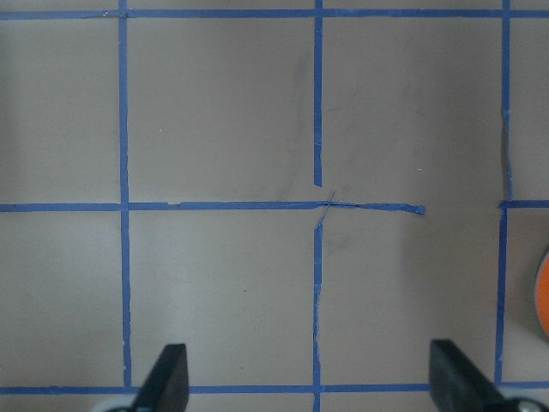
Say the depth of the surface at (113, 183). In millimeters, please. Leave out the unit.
499
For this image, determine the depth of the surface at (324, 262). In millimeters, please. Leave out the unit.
506
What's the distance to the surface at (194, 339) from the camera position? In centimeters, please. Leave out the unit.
51.0
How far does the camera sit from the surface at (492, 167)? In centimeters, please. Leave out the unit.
50.3
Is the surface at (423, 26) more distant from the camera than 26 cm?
yes
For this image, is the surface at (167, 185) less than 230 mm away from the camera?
no
